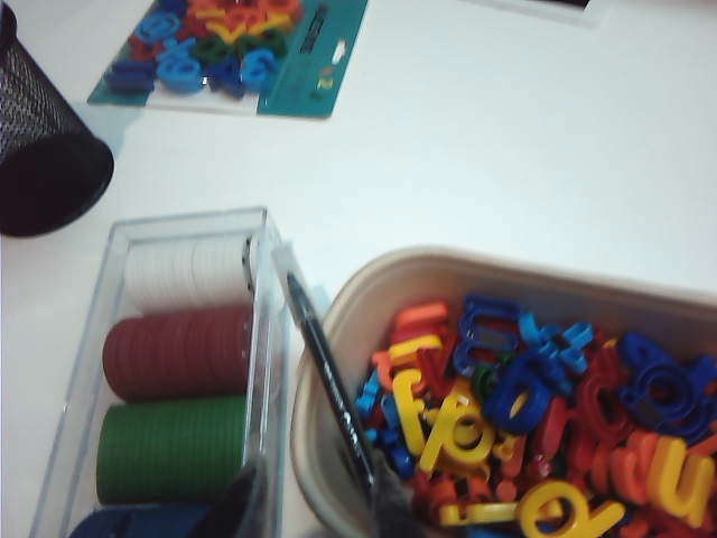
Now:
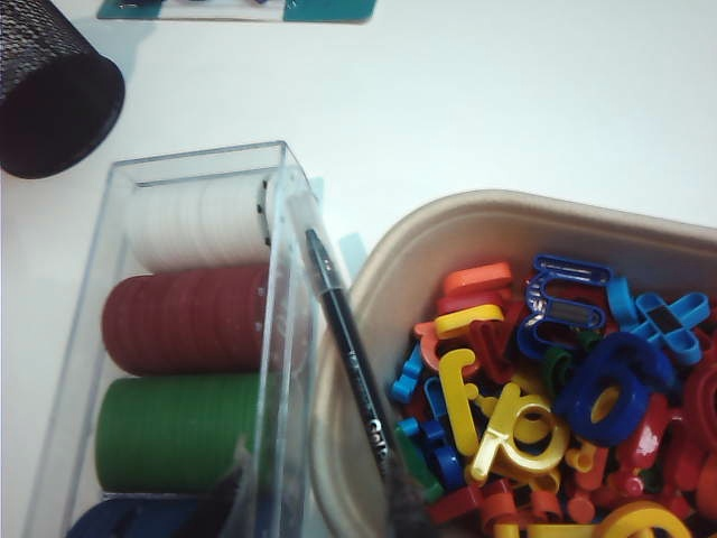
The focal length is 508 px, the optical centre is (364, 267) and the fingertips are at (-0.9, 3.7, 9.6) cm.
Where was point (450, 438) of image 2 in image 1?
[402, 442]
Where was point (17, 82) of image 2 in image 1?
[16, 147]
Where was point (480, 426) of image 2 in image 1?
[425, 432]
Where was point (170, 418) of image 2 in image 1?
[167, 435]
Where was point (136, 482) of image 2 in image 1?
[132, 492]
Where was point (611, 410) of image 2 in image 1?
[523, 407]
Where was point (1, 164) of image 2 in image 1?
[1, 224]
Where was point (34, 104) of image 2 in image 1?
[35, 171]
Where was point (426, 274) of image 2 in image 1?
[381, 312]
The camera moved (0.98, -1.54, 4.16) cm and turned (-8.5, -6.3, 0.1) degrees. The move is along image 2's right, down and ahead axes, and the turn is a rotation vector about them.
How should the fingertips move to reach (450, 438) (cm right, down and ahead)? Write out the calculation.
Match in image 1: (402, 442)
Lens distortion: small
With the camera's turn undone = (402, 442) rotated by (8.5, 6.3, -0.1) degrees = (457, 363)
Shift in y = 363 - 438 = -75 px
Pixels from centre = 363 - 267 = 96 px
Depth = (focal length * move down - pixels from centre * move ahead) / shift = (508 * (-1.54) - 96 * 4.16) / (-75) = (-782.32 - 399.36) / (-75) = -1181.68 / (-75) = 15.8 cm
Right of the camera = (x - centre x) * depth / focal length = (450 - 364) * 15.8 / 508 = 2.7 cm
Down from the camera = (y - centre y) * depth / focal length = (438 - 267) * 15.8 / 508 = 5.3 cm
Offset = (right, down, depth) - fingertips = (2.7, 5.3, 15.8) - (-0.9, 3.7, 9.6) = (3.6, 1.6, 6.2) cm
Between the fingers? no
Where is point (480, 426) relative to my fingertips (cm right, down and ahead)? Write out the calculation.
Match in image 1: (425, 432)
Lens distortion: small
With the camera's turn undone = (425, 432) rotated by (8.5, 6.3, -0.1) degrees = (480, 354)
Shift in y = 354 - 426 = -72 px
Pixels from centre = 354 - 267 = 87 px
Depth = (focal length * move down - pixels from centre * move ahead) / shift = (508 * (-1.54) - 87 * 4.16) / (-72) = (-782.32 - 361.92) / (-72) = -1144.24 / (-72) = 15.9 cm
Right of the camera = (x - centre x) * depth / focal length = (480 - 364) * 15.9 / 508 = 3.6 cm
Down from the camera = (y - centre y) * depth / focal length = (426 - 267) * 15.9 / 508 = 5.0 cm
Offset = (right, down, depth) - fingertips = (3.6, 5.0, 15.9) - (-0.9, 3.7, 9.6) = (4.5, 1.3, 6.3) cm
Between the fingers? no
